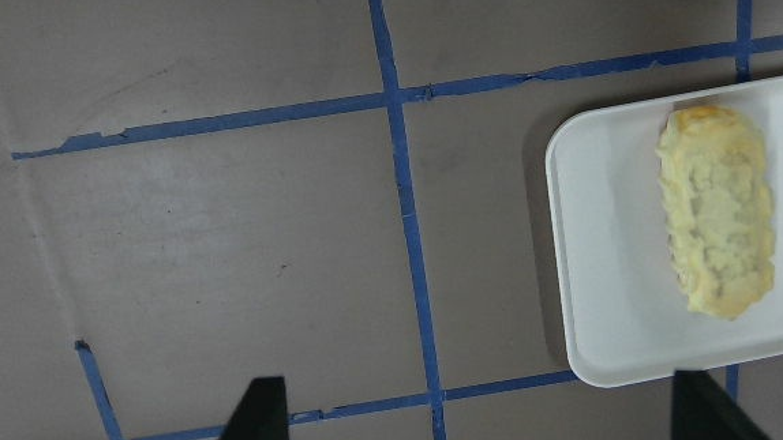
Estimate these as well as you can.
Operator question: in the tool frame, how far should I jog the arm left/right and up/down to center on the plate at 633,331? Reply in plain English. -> It's 14.4 centimeters right and 10.5 centimeters down.
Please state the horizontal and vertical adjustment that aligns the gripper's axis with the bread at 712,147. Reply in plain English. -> That's 16.8 centimeters right and 4.2 centimeters up.
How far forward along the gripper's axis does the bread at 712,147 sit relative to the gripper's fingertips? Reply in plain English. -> About 24.5 centimeters along the axis.
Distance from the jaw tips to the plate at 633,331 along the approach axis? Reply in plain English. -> 31.5 centimeters from the fingertips.
